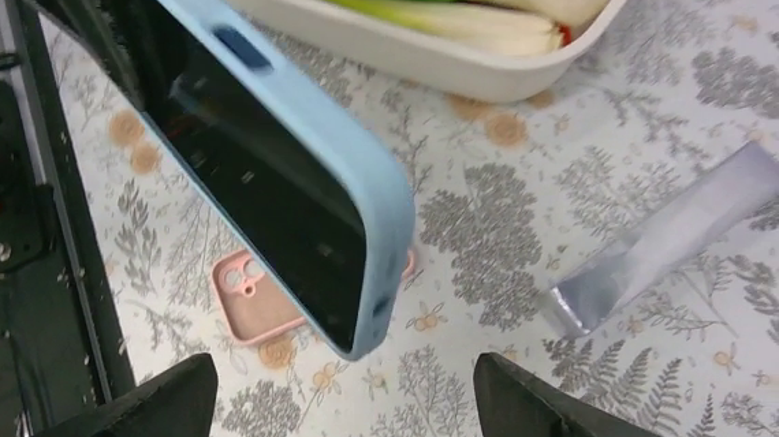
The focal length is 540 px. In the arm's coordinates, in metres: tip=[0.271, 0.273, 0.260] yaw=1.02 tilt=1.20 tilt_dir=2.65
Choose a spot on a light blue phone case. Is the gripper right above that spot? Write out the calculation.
Light blue phone case: pixel (349, 150)
Spot straight below the gripper: (398, 435)
Gap right in the image ≈ 0.012 m (as if seen from straight overhead; perspective puts the point's pixel left of the landing spot)
Gap up in the image ≈ 0.028 m
Image right, in the arm's axes = (cos(yaw), sin(yaw)) = (cos(1.02), sin(1.02)) = (0.523, 0.852)
Image up, in the arm's axes = (-sin(yaw), cos(yaw)) = (-0.852, 0.523)
Move = gap right · image right + gap up · image up = 0.012 · (0.523, 0.852) + 0.028 · (-0.852, 0.523) = (-0.018, 0.025) m
Target = tip + move = (0.271, 0.273) + (-0.018, 0.025) = (0.253, 0.298) m
Length of the move = √((-0.018)² + 0.025²) = 0.031 m
Lined up (within 0.02 m)? 0.031 ≥ 0.02, so no
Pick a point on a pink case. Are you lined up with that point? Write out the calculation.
Pink case: pixel (257, 310)
Spot straight below the gripper: (398, 435)
Gap right in the image ≈ -0.104 m
Gap up in the image ≈ 0.095 m
Image right, in the arm's axes = (cos(yaw), sin(yaw)) = (cos(1.02), sin(1.02)) = (0.523, 0.852)
Image up, in the arm's axes = (-sin(yaw), cos(yaw)) = (-0.852, 0.523)
Move = gap right · image right + gap up · image up = -0.104 · (0.523, 0.852) + 0.095 · (-0.852, 0.523) = (-0.135, -0.039) m
Target = tip + move = (0.271, 0.273) + (-0.135, -0.039) = (0.136, 0.234) m
Length of the move = √((-0.135)² + (-0.039)²) = 0.141 m
Lined up (within 0.02 m)? 0.141 ≥ 0.02, so no
